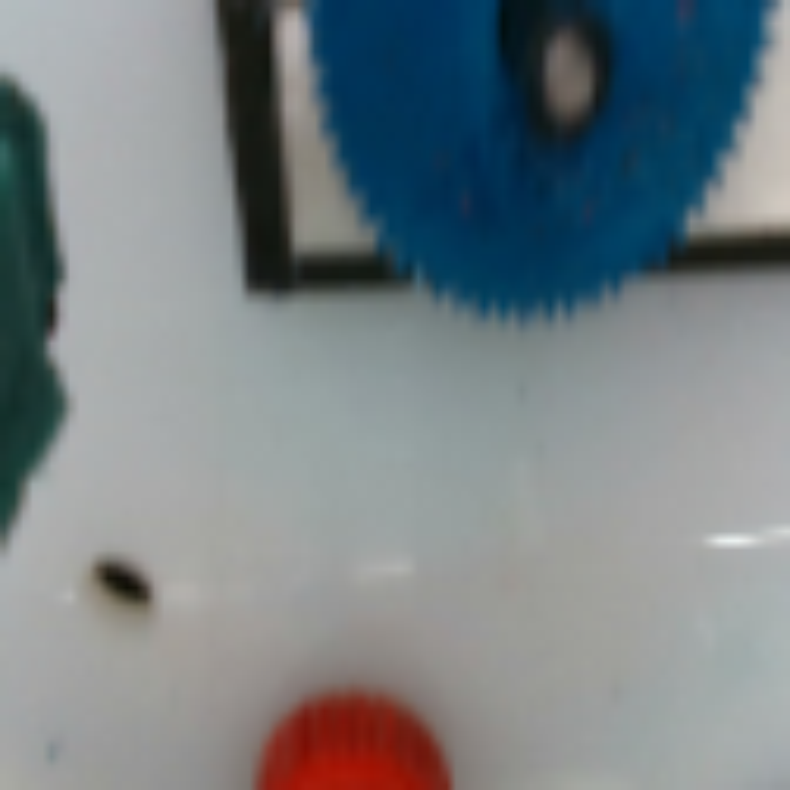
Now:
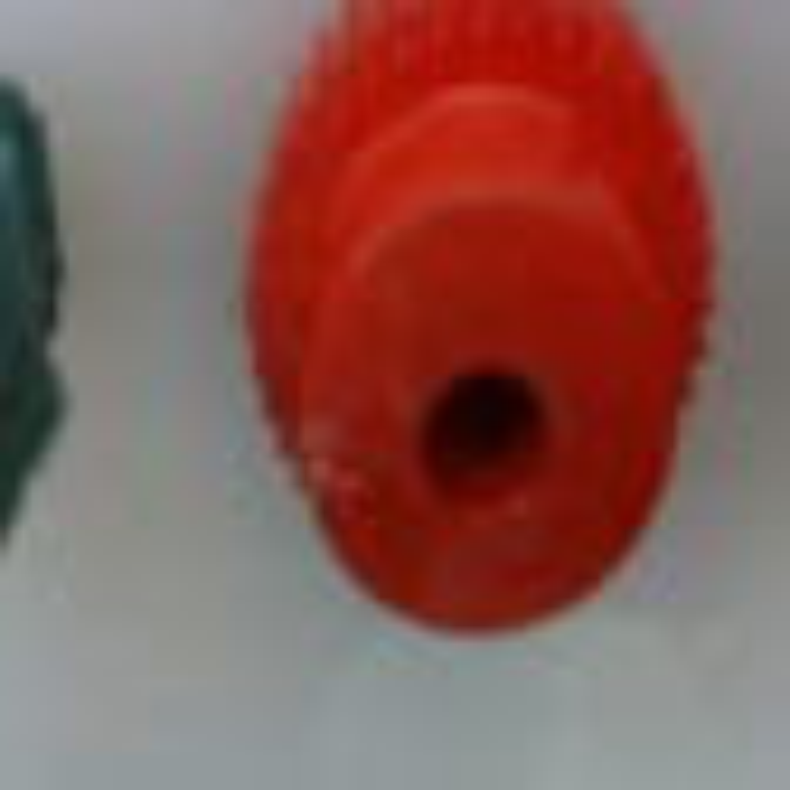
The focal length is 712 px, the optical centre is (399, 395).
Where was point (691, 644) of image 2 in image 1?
out of view
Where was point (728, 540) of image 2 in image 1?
out of view
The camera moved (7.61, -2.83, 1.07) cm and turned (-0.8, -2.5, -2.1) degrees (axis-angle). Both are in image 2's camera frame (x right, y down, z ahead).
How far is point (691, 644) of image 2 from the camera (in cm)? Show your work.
Same point in image 1: out of view, so can't triangulate
Estimated depth: about 27.8 cm
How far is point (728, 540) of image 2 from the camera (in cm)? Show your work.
Same point in image 1: out of view, so can't triangulate
Estimated depth: about 26.1 cm
